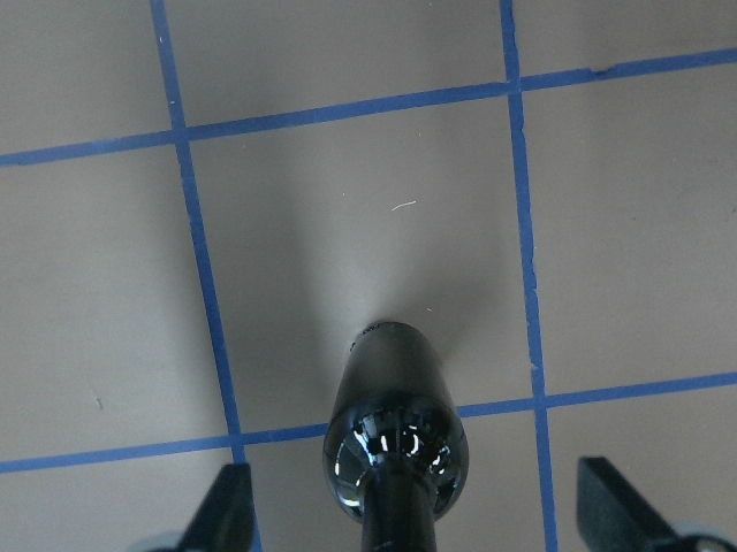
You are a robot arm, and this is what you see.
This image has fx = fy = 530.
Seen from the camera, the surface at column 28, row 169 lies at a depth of 15.3 in.
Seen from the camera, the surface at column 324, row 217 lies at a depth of 15.4 in.
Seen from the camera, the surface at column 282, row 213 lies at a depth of 15.4 in.
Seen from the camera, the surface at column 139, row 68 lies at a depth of 14.8 in.
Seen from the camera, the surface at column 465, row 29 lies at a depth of 14.5 in.
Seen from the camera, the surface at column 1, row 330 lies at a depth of 16.1 in.
